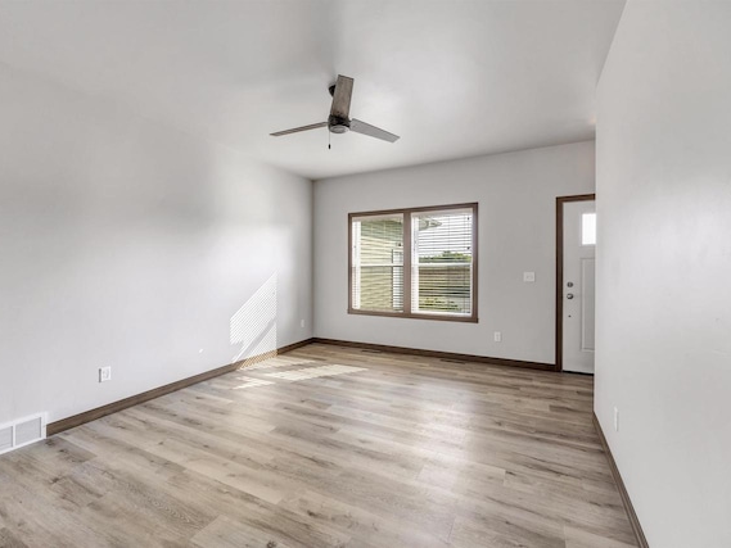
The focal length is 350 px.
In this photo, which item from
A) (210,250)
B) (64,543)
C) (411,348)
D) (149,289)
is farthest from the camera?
(411,348)

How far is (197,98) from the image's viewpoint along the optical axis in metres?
3.01

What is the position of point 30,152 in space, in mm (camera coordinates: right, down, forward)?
(-2476, -901, 2633)

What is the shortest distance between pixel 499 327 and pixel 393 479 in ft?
9.50

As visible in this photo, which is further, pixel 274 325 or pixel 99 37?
pixel 274 325

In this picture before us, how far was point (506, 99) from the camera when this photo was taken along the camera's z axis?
9.79 feet

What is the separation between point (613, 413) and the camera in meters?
2.11

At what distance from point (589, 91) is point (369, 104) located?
6.00 ft

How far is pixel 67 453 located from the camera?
2.46m

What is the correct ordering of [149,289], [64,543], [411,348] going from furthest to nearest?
1. [411,348]
2. [149,289]
3. [64,543]

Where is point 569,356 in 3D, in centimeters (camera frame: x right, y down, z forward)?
(243, 98, 407)

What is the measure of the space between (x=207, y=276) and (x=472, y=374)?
328 cm

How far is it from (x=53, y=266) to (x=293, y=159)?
281 centimetres

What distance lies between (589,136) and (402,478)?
397cm

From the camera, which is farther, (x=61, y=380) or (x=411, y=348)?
(x=411, y=348)

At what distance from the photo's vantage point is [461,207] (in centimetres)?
468

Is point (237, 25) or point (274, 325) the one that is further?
point (274, 325)

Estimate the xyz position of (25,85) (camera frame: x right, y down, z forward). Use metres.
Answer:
(-2.49, -1.38, 2.60)

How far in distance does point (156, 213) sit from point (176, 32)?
1807mm

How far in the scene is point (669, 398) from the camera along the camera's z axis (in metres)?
1.24

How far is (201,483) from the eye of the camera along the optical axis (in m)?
2.08

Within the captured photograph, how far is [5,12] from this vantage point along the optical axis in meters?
2.01

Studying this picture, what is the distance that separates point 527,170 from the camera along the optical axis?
4274mm
